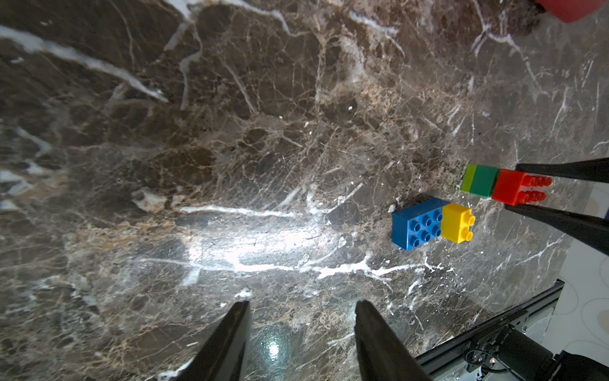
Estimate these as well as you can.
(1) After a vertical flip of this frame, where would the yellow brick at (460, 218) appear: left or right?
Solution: right
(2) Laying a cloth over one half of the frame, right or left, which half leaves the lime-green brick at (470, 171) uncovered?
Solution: left
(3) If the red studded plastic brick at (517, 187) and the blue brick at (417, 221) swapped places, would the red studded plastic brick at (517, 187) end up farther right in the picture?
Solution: no
